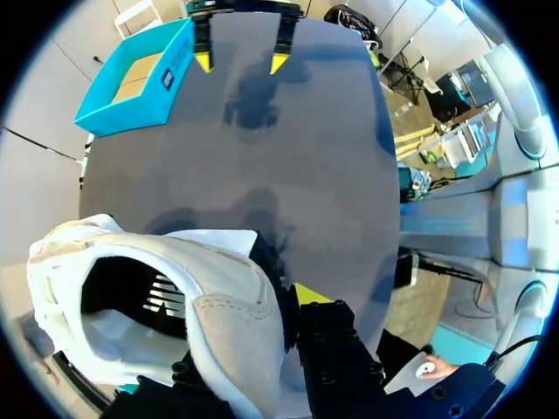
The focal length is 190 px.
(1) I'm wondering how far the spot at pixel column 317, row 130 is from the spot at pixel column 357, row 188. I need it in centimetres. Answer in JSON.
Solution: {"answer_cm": 17.6}
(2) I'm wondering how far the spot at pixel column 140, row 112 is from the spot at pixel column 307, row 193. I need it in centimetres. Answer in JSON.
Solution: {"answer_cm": 45.0}
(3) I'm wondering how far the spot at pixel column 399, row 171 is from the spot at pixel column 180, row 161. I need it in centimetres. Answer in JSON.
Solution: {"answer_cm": 114.5}
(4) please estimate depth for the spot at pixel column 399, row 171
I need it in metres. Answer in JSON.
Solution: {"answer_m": 0.948}
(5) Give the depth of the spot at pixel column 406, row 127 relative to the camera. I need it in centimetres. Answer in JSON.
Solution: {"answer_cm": 134.9}
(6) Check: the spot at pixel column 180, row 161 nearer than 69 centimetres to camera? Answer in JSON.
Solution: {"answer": true}
